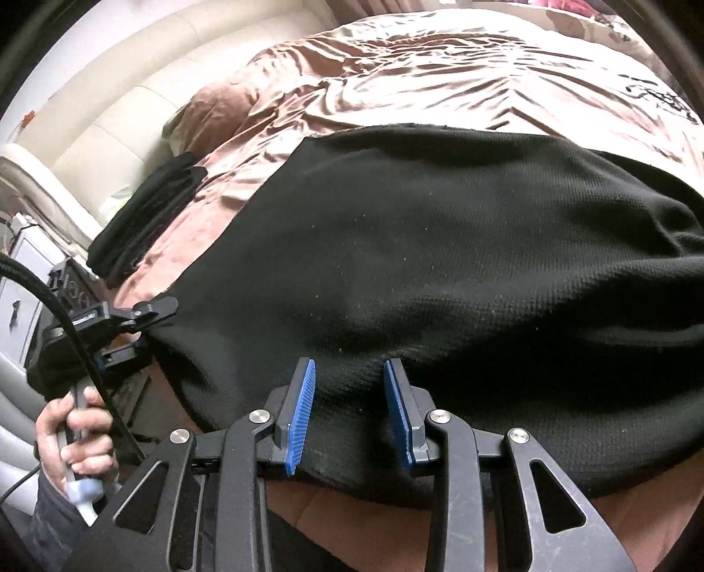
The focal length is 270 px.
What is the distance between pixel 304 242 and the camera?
0.568ft

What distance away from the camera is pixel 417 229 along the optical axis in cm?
14.5

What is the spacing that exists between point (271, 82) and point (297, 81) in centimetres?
5.7

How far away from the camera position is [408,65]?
1.100 feet

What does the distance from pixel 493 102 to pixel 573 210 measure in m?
0.21

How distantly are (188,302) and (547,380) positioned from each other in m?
0.22

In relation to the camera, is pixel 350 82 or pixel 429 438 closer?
pixel 429 438

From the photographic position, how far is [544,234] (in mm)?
112

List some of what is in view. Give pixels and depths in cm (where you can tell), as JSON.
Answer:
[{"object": "folded black garment", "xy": [145, 207], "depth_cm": 33.1}, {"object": "brown bed cover", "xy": [396, 79], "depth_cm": 31.5}, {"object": "black pants", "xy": [418, 264], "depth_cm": 13.3}, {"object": "cream headboard", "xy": [115, 101]}]

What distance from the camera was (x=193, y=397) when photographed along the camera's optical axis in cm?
13.6

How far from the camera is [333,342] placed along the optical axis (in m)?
0.13

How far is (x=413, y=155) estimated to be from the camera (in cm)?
17.6

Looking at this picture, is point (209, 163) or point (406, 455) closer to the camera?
point (406, 455)

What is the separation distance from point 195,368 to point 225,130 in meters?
0.53

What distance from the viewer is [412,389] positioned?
0.298ft

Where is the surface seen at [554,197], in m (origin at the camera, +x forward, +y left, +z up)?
(0.116, -0.111, 0.058)

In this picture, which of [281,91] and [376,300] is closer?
[376,300]

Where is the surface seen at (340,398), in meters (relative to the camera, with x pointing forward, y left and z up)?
(0.117, 0.005, -0.041)
